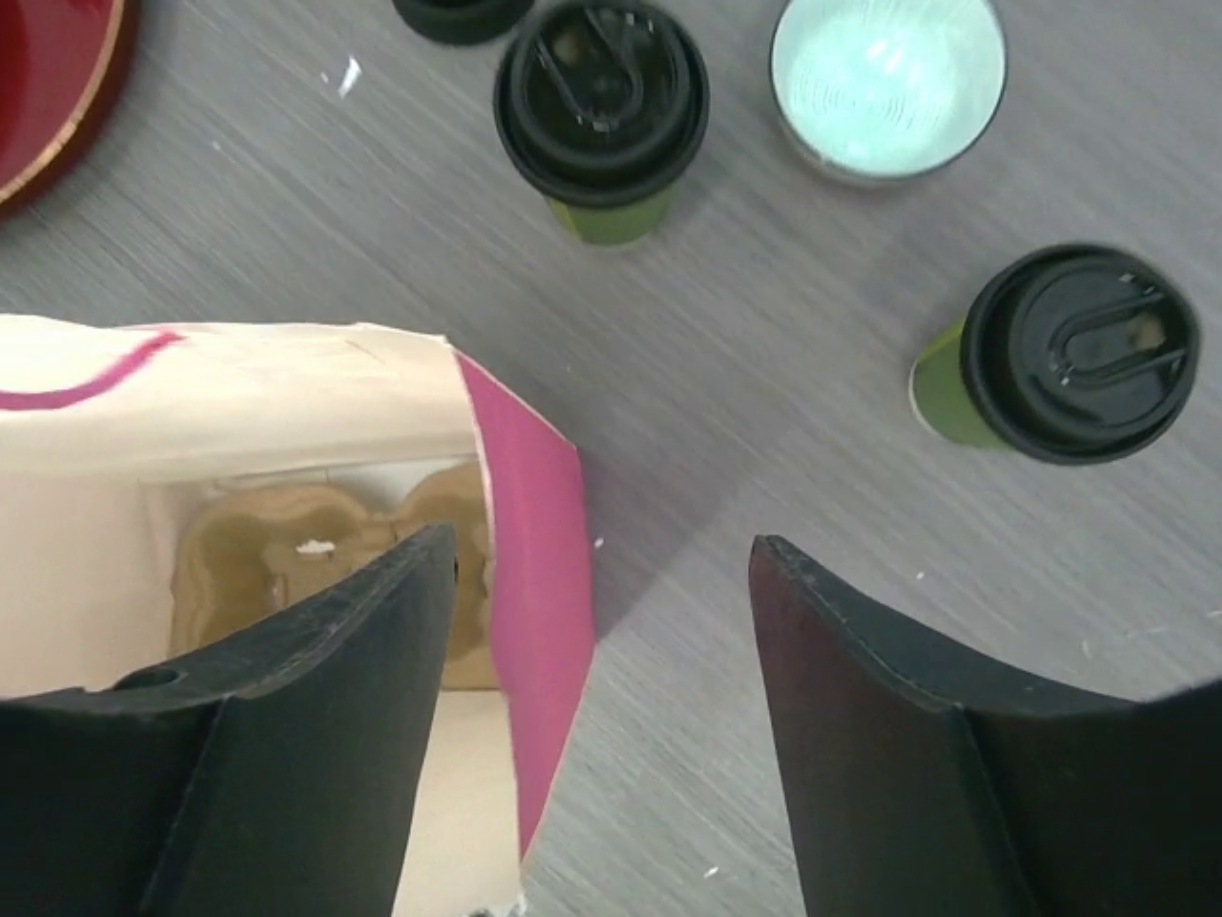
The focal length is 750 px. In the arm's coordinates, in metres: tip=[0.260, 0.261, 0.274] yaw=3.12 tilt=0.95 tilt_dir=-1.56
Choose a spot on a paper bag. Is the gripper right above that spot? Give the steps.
Paper bag: at (86, 553)
Where the gripper would land: (629, 526)
Gap right in the picture: about -0.230 m
Gap up in the picture: about -0.013 m
Picture right, in the arm's axes = (cos(yaw), sin(yaw)) = (cos(3.12), sin(3.12)) = (-1.000, 0.022)
Picture up, in the arm's axes = (-sin(yaw), cos(yaw)) = (-0.022, -1.000)
Move = gap right * picture right + gap up * picture up = -0.230 * (-1.000, 0.022) + (-0.013) * (-0.022, -1.000) = (0.230, 0.008) m
Goal = tip + move = (0.260, 0.261) + (0.230, 0.008) = (0.490, 0.269) m
Distance to move = sqrt(0.230^2 + 0.008^2) = 0.230 m
Lined up (within 0.02 m)? 0.230 >= 0.02, so no
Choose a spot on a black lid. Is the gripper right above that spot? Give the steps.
Black lid: at (1083, 339)
Where the gripper would land: (629, 526)
Gap right in the picture: about 0.177 m
Gap up in the picture: about 0.075 m
Picture right, in the arm's axes = (cos(yaw), sin(yaw)) = (cos(3.12), sin(3.12)) = (-1.000, 0.022)
Picture up, in the arm's axes = (-sin(yaw), cos(yaw)) = (-0.022, -1.000)
Move = gap right * picture right + gap up * picture up = 0.177 * (-1.000, 0.022) + 0.075 * (-0.022, -1.000) = (-0.179, -0.071) m
Goal = tip + move = (0.260, 0.261) + (-0.179, -0.071) = (0.081, 0.190) m
Distance to move = sqrt((-0.179)^2 + (-0.071)^2) = 0.193 m
Lined up (within 0.02 m)? 0.193 >= 0.02, so no
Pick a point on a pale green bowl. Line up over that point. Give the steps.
Pale green bowl: at (888, 86)
Where the gripper would land: (629, 526)
Gap right in the picture: about 0.136 m
Gap up in the picture: about 0.232 m
Picture right, in the arm's axes = (cos(yaw), sin(yaw)) = (cos(3.12), sin(3.12)) = (-1.000, 0.022)
Picture up, in the arm's axes = (-sin(yaw), cos(yaw)) = (-0.022, -1.000)
Move = gap right * picture right + gap up * picture up = 0.136 * (-1.000, 0.022) + 0.232 * (-0.022, -1.000) = (-0.141, -0.229) m
Goal = tip + move = (0.260, 0.261) + (-0.141, -0.229) = (0.119, 0.032) m
Distance to move = sqrt((-0.141)^2 + (-0.229)^2) = 0.269 m
Already lined up (within 0.02 m)? 0.269 >= 0.02, so no
